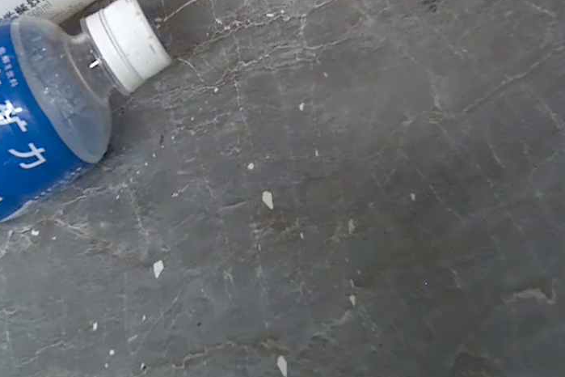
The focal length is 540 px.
1. The white cap at (131, 51) narrower than 50 mm?
Yes
2. Would moving the white cap at (131, 51) left or right bring it to the horizontal centre of the image?
Right
